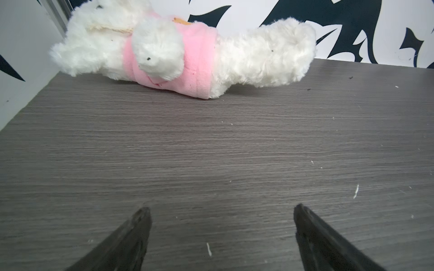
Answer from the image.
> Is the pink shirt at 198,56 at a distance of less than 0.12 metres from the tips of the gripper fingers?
No
